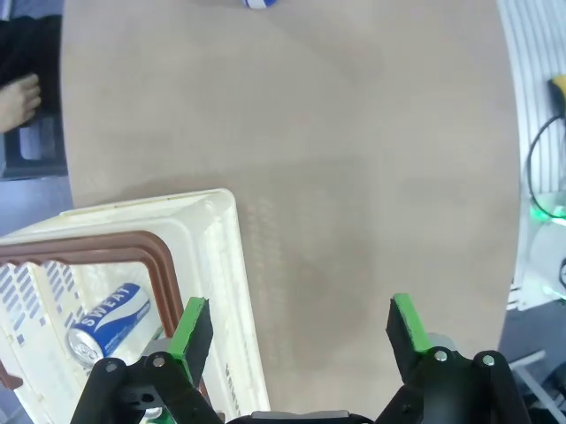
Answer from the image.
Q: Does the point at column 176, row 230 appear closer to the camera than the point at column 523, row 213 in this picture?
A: yes
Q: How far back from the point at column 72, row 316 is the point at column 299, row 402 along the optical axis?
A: about 7.4cm
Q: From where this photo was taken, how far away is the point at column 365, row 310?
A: about 38.4cm
